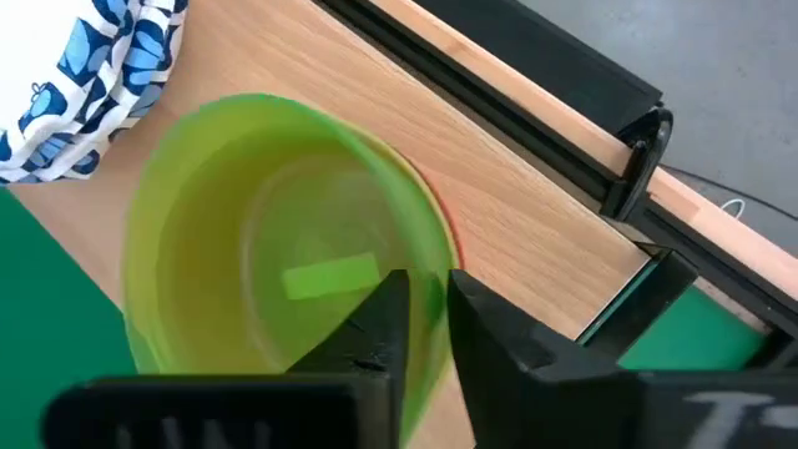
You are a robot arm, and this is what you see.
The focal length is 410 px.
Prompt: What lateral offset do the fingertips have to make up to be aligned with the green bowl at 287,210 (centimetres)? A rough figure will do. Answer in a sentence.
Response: To line the gripper up with the green bowl at 287,210, it needs to move 5 cm to the left.

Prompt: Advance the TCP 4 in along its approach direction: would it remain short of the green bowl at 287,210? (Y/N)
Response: N

